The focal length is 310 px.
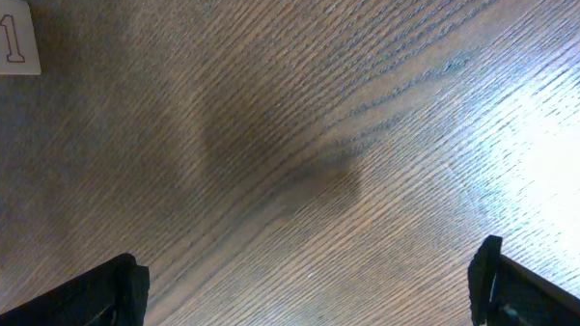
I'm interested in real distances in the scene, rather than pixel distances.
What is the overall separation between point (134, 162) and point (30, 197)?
6.3cm

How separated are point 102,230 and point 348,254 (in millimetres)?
127

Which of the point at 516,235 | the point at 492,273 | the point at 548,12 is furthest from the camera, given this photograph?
the point at 516,235

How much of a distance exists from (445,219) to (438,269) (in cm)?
2.7

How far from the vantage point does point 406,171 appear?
138 mm

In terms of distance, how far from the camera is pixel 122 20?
0.435 feet

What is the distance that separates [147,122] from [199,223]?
0.054m

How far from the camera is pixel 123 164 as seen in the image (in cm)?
15.1

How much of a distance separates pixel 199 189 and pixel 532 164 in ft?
0.489

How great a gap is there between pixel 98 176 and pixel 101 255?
45mm

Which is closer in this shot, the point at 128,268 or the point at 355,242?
the point at 128,268

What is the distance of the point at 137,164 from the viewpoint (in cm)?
15.1

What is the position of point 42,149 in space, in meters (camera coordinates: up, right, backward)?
(0.007, -0.122, -0.153)

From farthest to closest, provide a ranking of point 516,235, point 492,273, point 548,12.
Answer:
point 516,235 > point 548,12 > point 492,273

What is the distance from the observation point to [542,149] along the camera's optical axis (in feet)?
0.426

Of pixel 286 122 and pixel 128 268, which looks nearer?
pixel 128 268

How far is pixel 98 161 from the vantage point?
152mm

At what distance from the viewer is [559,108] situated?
12.5cm

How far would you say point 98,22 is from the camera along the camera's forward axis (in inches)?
5.26

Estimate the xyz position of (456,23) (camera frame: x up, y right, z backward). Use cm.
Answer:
(5.4, 6.5, -12.0)

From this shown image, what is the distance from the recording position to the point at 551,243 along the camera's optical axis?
141mm

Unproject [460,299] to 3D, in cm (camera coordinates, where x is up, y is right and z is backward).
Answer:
(-6.7, 8.4, -15.3)
